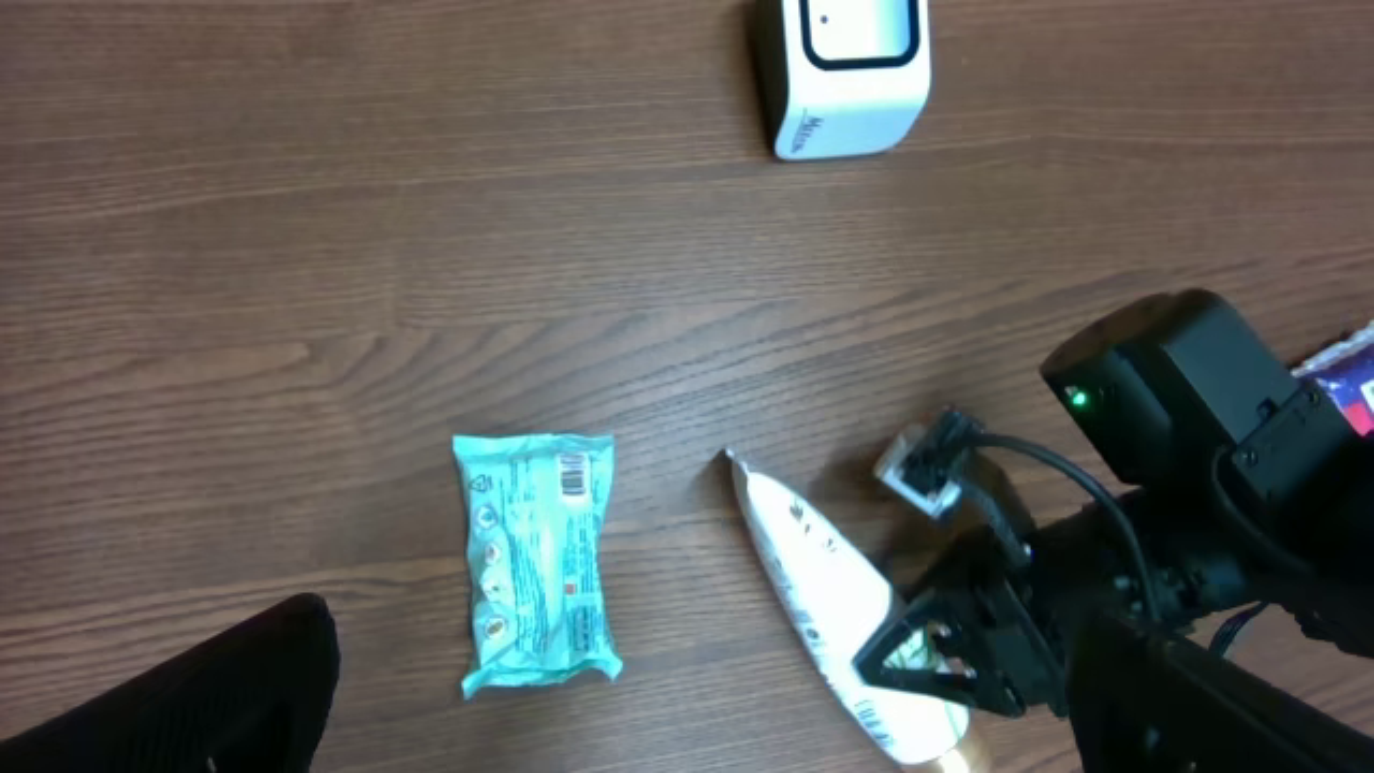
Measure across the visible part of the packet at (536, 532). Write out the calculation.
Actual size ≈ 12.6 cm
Edge pixels: (533, 436), (542, 683)
Size in the image = sqrt((542 - 533)^2 + (683 - 436)^2) = 247 px
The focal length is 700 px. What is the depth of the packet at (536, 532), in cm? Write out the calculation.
Distance from the camera = focal length * actual size / size in the image = 700 * 12.6 / 247 = 35.7 cm
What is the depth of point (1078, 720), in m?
0.081
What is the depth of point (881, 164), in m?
0.461
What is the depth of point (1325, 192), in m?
0.526
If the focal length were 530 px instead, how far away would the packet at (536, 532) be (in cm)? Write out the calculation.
Distance from the camera = focal length * actual size / size in the image = 530 * 12.6 / 247 = 27.0 cm
